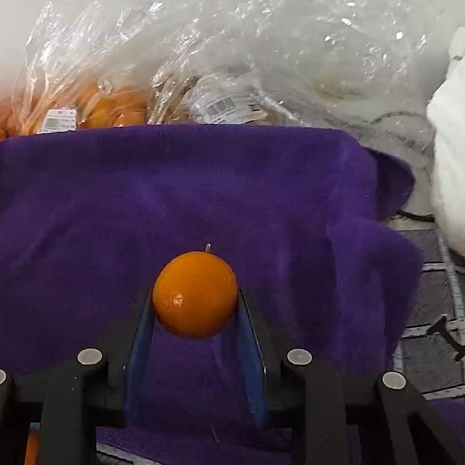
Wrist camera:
(1) Compared with the large orange near 194,289, is the purple towel near 59,224 further right or left in the photo?
Solution: left
(2) Answer farther or closer: relative to the camera, which way must the purple towel near 59,224 move to reach the large orange near 194,289?
Solution: closer
(3) In the robot's view, is the large orange near 194,289 narrower than 6 cm?
Solution: yep
